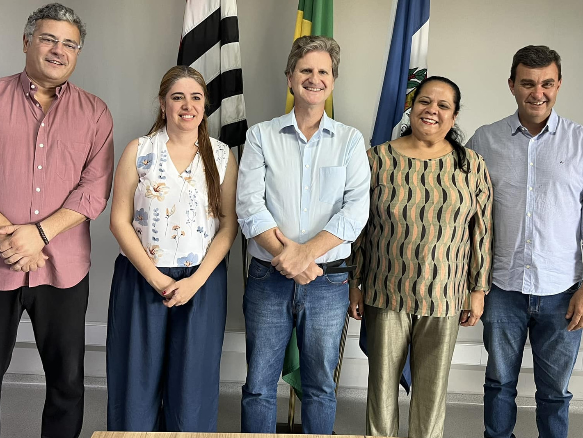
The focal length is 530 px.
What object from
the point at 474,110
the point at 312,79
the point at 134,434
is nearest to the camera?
the point at 134,434

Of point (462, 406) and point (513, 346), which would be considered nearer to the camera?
point (513, 346)

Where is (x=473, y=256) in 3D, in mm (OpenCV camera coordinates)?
(758, 155, 2199)

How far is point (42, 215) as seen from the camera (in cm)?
212

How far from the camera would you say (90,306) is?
3120 mm

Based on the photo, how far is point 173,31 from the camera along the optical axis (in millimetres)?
2927

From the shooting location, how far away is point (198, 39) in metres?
2.53

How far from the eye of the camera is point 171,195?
2.03m

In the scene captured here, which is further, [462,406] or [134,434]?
[462,406]

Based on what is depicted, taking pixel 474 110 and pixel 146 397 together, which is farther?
pixel 474 110

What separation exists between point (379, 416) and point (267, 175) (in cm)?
106

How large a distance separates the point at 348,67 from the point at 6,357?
2164mm

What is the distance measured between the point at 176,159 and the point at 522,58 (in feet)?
4.87

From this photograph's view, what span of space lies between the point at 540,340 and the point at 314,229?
1121 mm

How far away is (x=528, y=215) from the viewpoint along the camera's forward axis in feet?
7.21

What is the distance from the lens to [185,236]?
2.03 metres

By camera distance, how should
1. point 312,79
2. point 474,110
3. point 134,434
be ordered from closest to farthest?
point 134,434 < point 312,79 < point 474,110

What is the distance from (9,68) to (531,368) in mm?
3403

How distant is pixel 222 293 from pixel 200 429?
0.55m

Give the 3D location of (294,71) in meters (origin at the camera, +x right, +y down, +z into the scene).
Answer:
(0.01, -0.57, 2.06)

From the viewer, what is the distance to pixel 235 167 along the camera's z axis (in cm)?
220

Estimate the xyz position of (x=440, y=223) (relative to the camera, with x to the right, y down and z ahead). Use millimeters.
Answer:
(571, 18, 2024)

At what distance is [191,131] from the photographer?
2116 mm
